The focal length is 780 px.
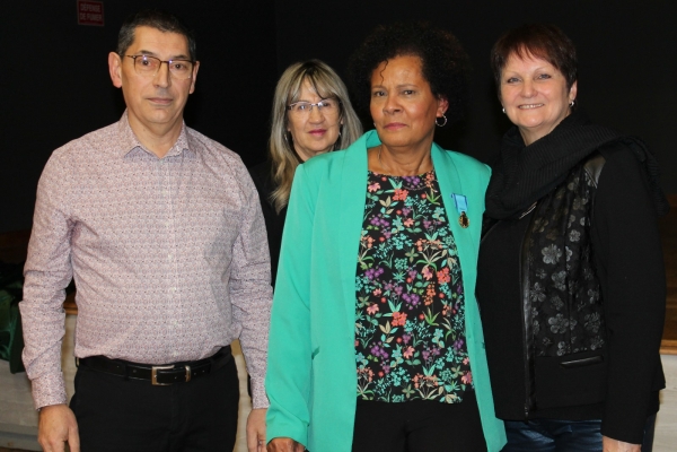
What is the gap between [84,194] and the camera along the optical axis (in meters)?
2.37

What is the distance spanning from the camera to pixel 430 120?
7.67ft

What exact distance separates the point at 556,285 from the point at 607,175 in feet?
1.02

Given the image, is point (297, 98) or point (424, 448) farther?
point (297, 98)

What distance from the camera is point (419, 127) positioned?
2281mm

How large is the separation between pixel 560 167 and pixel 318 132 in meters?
1.27

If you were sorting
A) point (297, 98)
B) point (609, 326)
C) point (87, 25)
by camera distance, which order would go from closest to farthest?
point (609, 326), point (297, 98), point (87, 25)

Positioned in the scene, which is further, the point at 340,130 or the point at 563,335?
the point at 340,130

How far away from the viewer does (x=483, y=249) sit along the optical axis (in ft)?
7.40

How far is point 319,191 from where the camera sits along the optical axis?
227 cm

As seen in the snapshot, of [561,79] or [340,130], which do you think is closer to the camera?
[561,79]

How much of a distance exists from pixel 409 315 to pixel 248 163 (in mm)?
8439

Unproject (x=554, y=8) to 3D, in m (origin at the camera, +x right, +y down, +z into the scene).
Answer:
(2.52, -2.53, 9.11)

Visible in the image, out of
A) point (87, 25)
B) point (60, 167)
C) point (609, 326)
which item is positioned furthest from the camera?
point (87, 25)

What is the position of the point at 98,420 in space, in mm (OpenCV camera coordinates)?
(-724, 587, 2357)

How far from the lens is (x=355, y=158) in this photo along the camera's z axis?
7.63 feet

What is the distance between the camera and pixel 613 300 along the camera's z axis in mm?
2004

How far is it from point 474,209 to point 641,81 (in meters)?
7.50

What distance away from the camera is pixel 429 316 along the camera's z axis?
2143mm

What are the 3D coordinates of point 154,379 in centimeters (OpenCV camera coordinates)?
(-56, 47, 238)

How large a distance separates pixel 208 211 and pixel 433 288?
779 mm

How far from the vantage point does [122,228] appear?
7.73 feet

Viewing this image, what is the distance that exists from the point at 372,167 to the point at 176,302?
0.73m
